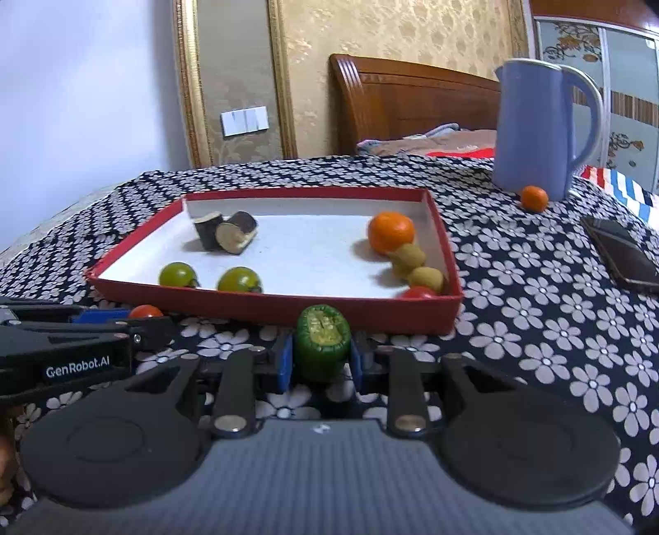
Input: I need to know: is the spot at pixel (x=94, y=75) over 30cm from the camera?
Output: Yes.
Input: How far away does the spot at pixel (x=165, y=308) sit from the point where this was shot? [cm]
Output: Around 22.8cm.
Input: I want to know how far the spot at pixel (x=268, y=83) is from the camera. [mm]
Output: Around 1024mm.
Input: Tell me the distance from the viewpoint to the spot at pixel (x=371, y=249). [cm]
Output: Around 29.1cm.
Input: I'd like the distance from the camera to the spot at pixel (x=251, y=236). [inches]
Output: Around 12.3in.
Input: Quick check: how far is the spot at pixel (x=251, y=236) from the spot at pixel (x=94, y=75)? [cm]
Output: Around 104.4cm.
